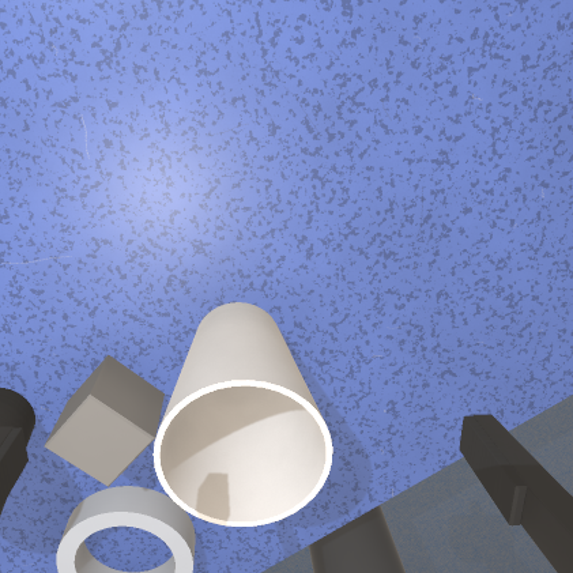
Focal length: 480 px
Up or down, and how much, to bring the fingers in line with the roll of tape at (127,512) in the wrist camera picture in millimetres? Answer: 201 mm down
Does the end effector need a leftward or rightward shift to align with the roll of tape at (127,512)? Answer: Left
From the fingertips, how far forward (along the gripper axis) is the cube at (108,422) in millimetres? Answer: 148 mm
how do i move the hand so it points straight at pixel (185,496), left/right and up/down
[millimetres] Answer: 25 mm left / 104 mm down
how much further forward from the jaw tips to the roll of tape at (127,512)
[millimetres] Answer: 175 mm
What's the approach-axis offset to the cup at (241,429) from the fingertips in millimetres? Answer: 146 mm
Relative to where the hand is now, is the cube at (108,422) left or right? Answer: Left
